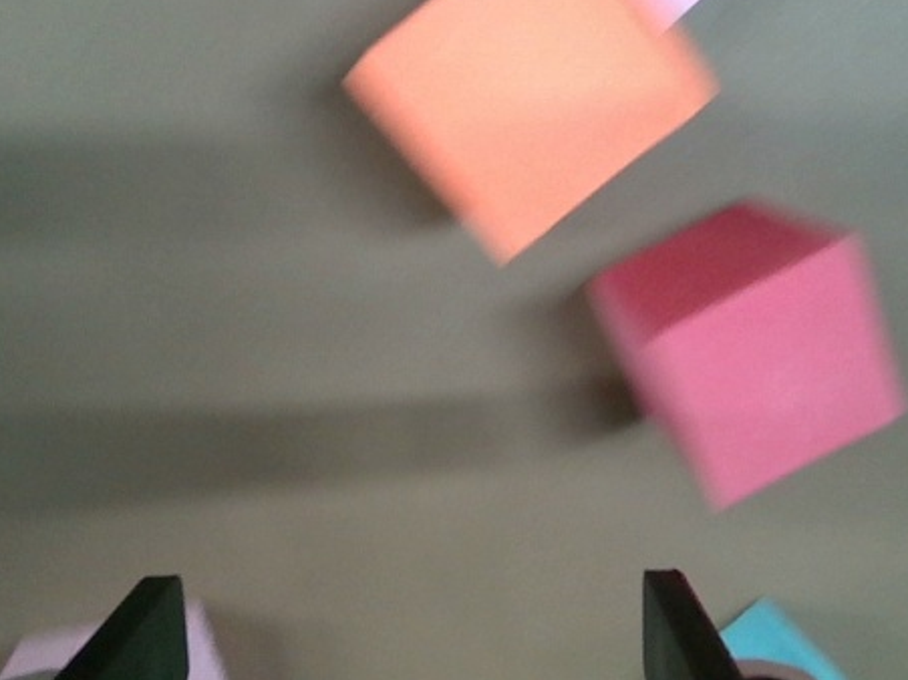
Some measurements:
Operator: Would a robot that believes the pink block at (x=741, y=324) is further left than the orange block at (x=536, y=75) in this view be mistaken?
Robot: yes
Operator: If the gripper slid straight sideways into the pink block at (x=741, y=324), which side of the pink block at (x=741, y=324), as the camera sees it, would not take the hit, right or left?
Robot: right
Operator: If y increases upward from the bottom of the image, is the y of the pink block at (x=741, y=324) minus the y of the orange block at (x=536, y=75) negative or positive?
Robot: negative
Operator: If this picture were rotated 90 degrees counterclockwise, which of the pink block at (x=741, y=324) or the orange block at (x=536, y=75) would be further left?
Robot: the orange block
